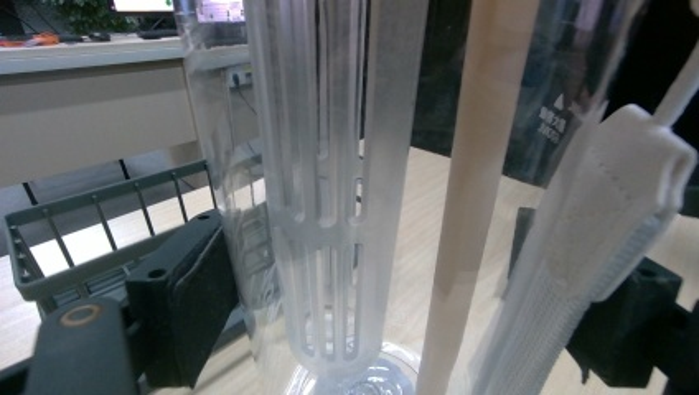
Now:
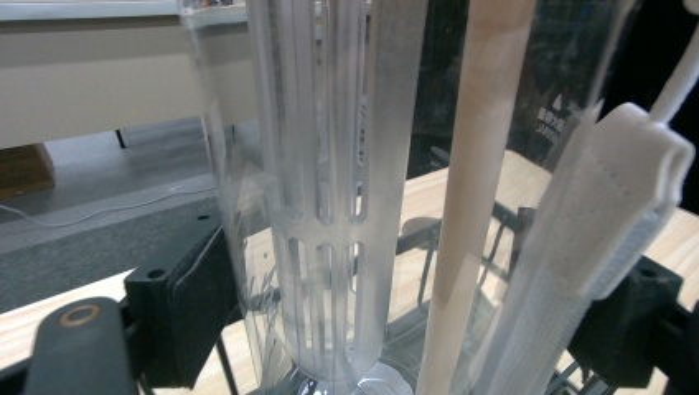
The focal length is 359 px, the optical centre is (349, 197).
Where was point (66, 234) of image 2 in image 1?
out of view
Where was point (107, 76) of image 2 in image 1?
[15, 129]
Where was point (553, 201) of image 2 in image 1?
moved
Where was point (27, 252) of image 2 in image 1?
out of view
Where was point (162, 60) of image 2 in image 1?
[74, 110]
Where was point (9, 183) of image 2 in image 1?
out of view
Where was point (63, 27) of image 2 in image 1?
out of view
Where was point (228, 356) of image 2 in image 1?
hidden
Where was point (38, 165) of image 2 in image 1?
out of view
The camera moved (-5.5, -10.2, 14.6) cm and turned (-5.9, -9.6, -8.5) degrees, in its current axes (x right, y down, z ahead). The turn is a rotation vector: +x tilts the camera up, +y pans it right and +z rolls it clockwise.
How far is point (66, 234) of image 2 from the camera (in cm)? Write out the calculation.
Match in image 1: out of view, so can't triangulate
Estimated depth ≈ 123.9 cm
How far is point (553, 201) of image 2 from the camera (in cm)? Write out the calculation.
Match in image 1: it moved, so can't triangulate
Estimated depth ≈ 6.3 cm
